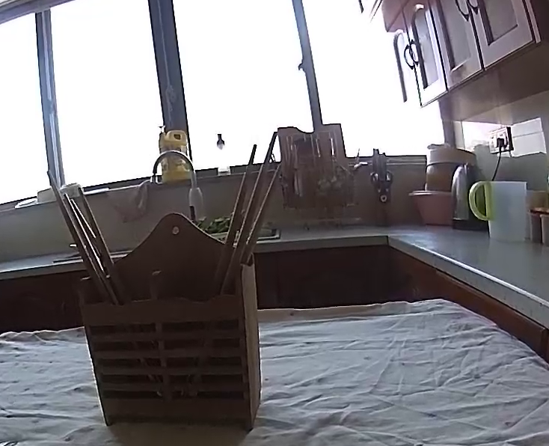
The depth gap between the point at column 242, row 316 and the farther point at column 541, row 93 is 93 cm.
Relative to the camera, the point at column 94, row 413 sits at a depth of 40 cm.
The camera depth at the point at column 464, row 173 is 148 cm.
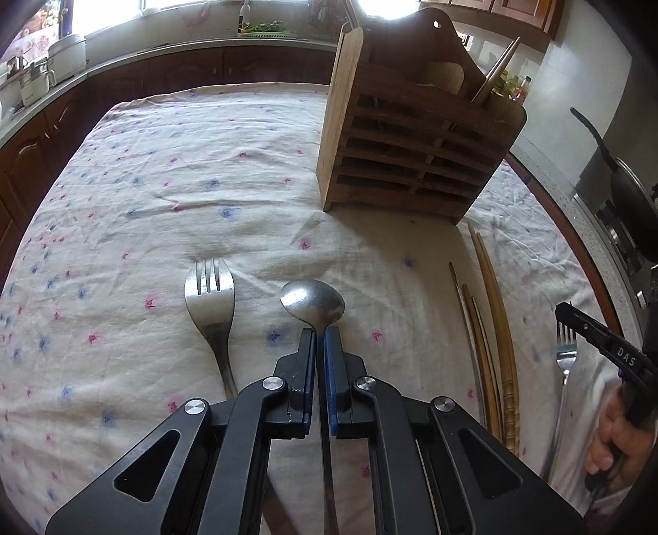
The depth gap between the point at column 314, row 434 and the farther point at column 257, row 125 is 16 cm.
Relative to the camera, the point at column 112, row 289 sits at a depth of 12 cm.
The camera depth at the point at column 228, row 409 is 7 cm.
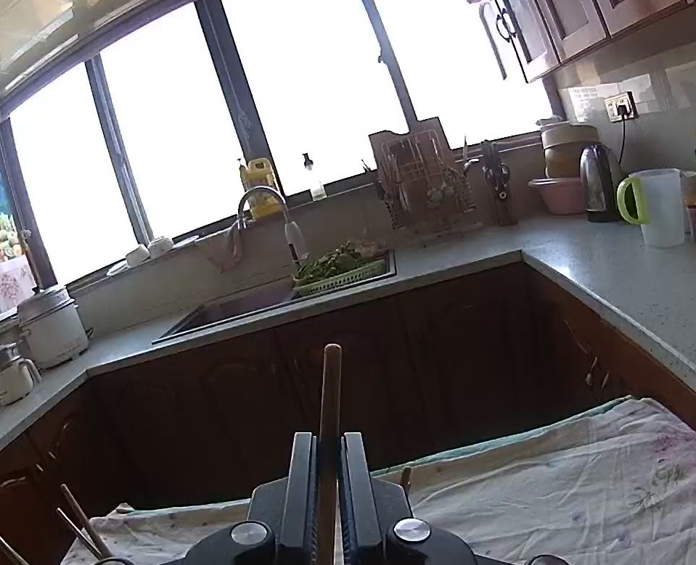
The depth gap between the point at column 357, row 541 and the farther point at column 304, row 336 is 116 cm.
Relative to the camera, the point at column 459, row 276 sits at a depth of 115 cm.
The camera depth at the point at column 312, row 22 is 172 cm.
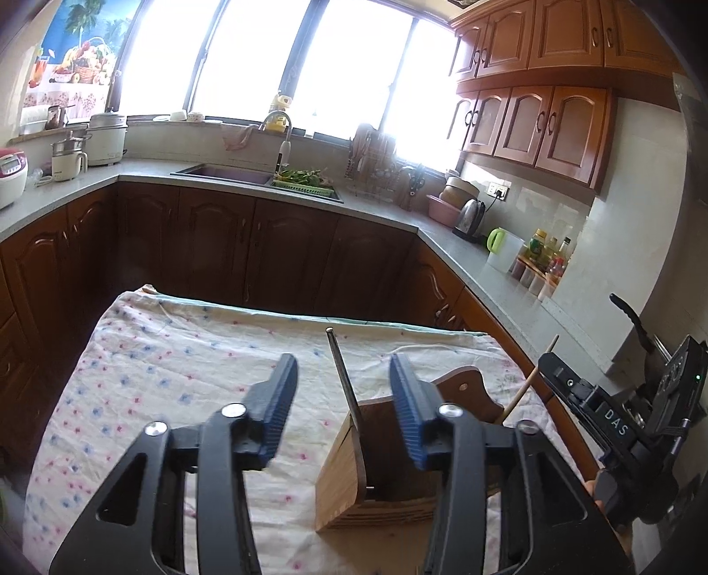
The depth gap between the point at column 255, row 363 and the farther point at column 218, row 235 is 74 cm.
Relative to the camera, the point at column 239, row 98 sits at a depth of 136 cm.
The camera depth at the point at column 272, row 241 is 114 cm.
